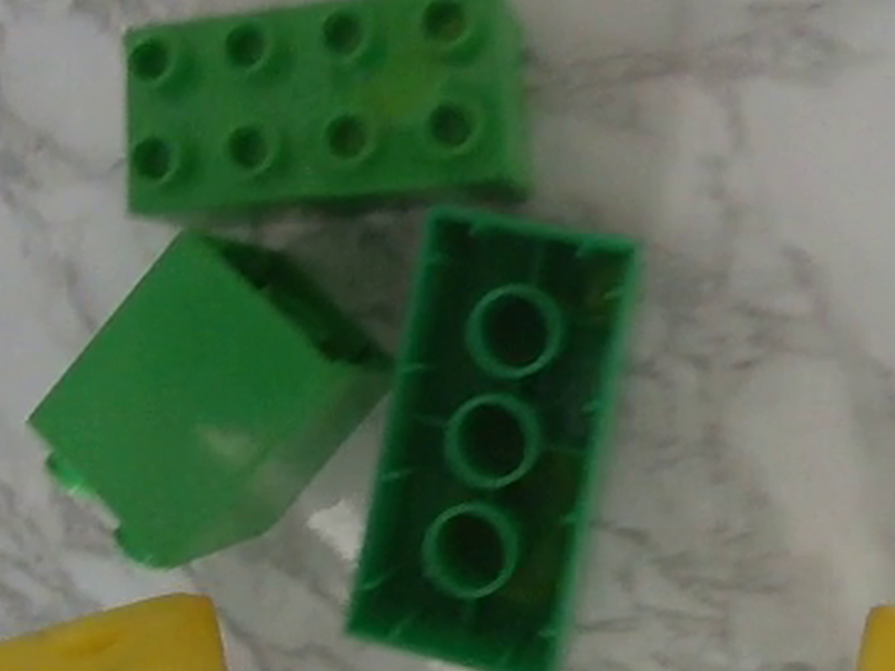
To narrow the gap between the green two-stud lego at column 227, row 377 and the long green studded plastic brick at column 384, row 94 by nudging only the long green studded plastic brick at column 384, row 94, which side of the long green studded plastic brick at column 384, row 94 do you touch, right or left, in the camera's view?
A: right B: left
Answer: A: right
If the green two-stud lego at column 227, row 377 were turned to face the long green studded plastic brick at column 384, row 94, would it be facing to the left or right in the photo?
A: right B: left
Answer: A: right
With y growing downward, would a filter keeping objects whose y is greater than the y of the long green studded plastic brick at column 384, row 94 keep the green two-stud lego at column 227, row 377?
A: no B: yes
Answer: B: yes
